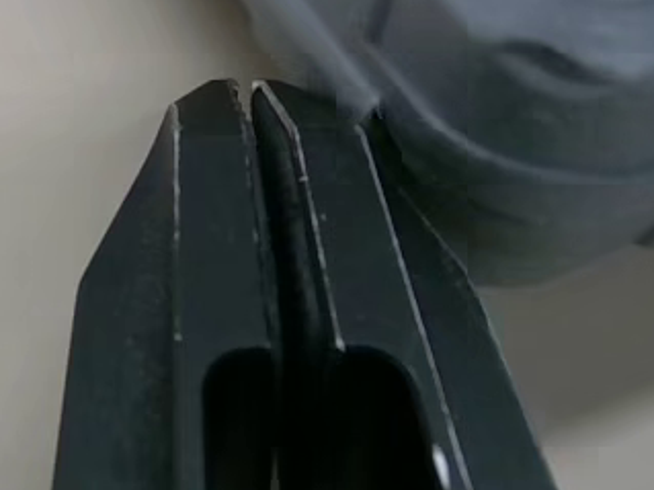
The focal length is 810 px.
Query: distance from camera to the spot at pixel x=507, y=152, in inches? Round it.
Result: 3 in
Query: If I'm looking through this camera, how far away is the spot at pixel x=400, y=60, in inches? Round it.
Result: 3 in
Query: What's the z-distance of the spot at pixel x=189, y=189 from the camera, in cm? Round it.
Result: 6 cm
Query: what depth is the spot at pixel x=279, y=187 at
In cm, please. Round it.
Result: 7 cm
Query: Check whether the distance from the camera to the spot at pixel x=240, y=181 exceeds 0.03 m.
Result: Yes
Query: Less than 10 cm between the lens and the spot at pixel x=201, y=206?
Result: Yes
